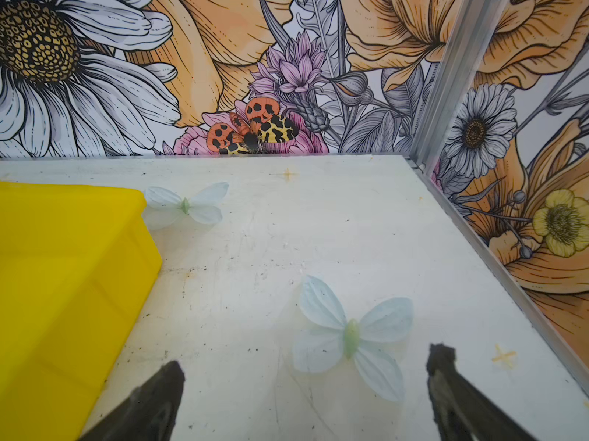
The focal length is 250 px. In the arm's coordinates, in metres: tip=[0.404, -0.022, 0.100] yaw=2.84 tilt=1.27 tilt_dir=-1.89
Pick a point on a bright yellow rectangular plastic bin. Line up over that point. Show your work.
Bright yellow rectangular plastic bin: at (60, 261)
Spot straight below the gripper: (297, 427)
Offset right in the picture ~ -0.227 m
Offset up in the picture ~ 0.121 m
Picture right, in the arm's axes = (cos(yaw), sin(yaw)) = (cos(2.84), sin(2.84)) = (-0.955, 0.297)
Picture up, in the arm's axes = (-sin(yaw), cos(yaw)) = (-0.297, -0.955)
Move = offset right * picture right + offset up * picture up = -0.227 * (-0.955, 0.297) + 0.121 * (-0.297, -0.955) = (0.181, -0.183) m
Goal = tip + move = (0.404, -0.022) + (0.181, -0.183) = (0.585, -0.205) m
Distance to move = sqrt(0.181**2 + (-0.183)**2) = 0.257 m
Lined up already (within 0.02 m)? 0.257 >= 0.02, so no
